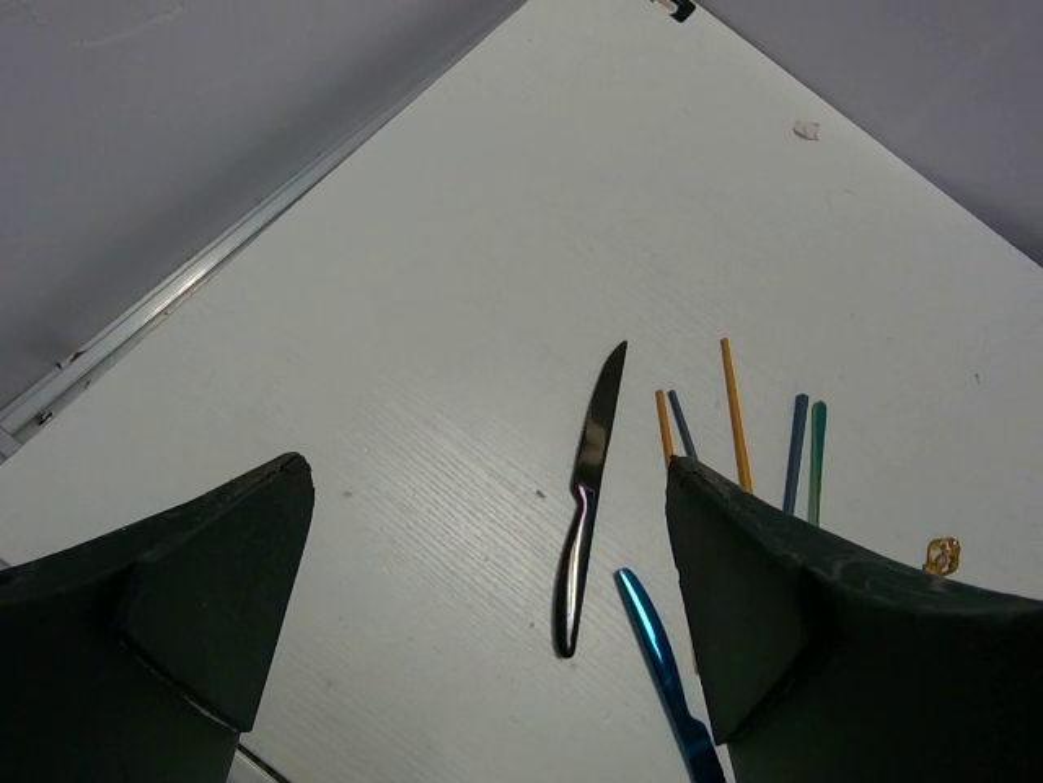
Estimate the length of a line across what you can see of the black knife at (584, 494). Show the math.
True size ≈ 19.7 cm
Edge pixels: (558, 651), (608, 358)
Size in the image = √((608 − 558)² + (651 − 358)²) = 297 px
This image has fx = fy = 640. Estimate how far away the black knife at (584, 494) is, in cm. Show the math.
Depth = focal length × true size / size in the image = 640 × 19.7 / 297 = 42.5 cm
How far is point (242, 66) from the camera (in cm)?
38.2
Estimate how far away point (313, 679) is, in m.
0.35
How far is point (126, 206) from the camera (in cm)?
37.6
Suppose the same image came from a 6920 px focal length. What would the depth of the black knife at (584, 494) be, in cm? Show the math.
Depth = focal length × true size / size in the image = 6920 × 19.7 / 297 = 459.0 cm
